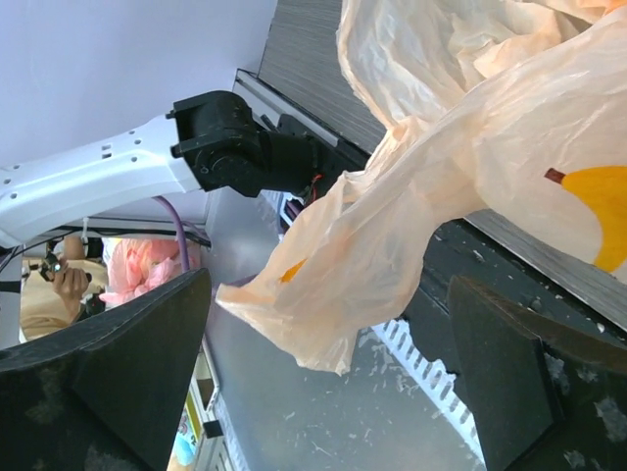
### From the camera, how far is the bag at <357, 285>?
165 millimetres.

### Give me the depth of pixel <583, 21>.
190 millimetres.

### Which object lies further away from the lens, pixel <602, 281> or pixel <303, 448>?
Pixel <303, 448>.

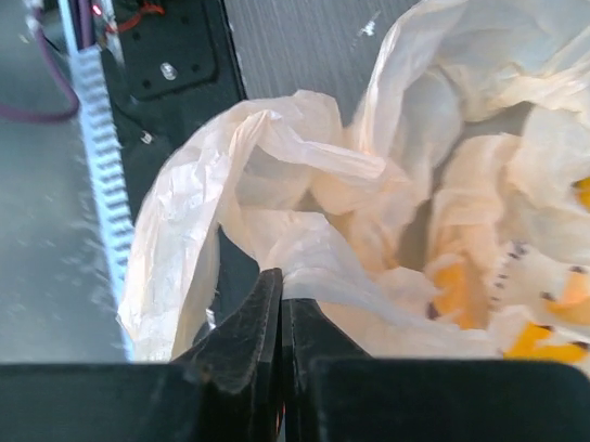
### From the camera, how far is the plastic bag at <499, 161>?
248 millimetres.

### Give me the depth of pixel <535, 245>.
235 millimetres.

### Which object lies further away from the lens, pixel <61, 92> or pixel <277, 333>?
Pixel <61, 92>.

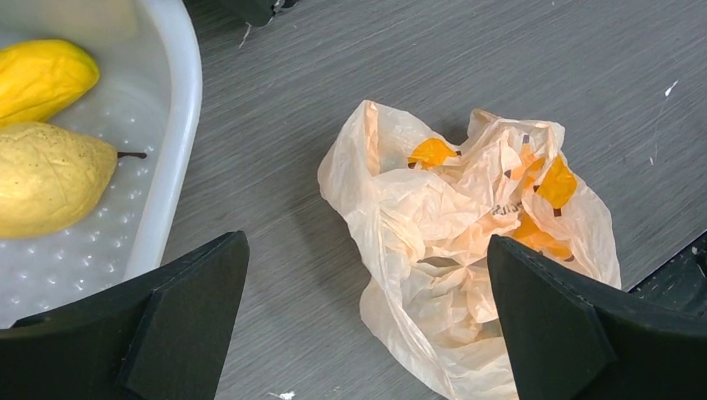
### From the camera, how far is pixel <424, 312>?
293 millimetres.

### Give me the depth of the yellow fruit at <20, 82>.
283 millimetres.

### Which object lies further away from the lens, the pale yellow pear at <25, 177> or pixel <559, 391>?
The pale yellow pear at <25, 177>.

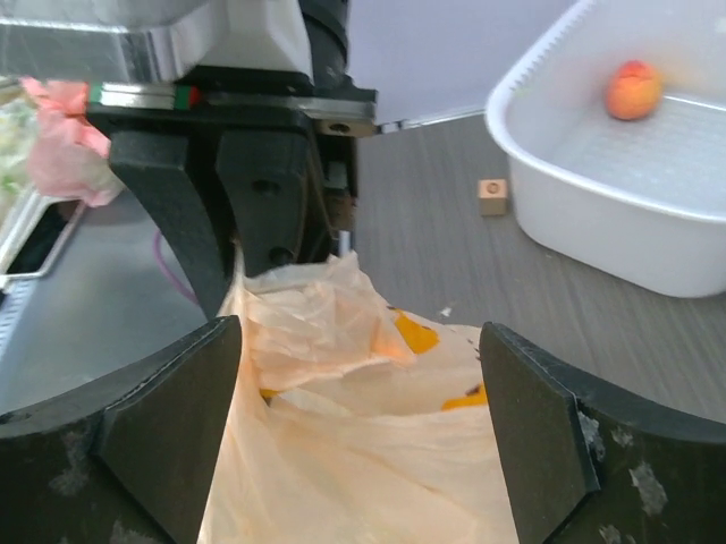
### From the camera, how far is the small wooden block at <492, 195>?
559 millimetres.

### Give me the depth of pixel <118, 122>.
131 millimetres.

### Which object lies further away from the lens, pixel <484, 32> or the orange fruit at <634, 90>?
Pixel <484, 32>.

